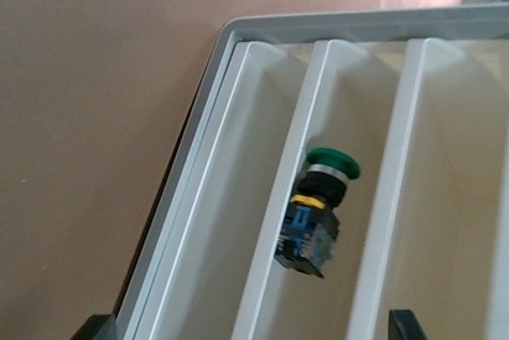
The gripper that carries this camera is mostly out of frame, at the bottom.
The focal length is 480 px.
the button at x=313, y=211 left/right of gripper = right
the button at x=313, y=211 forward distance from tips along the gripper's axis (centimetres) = 13
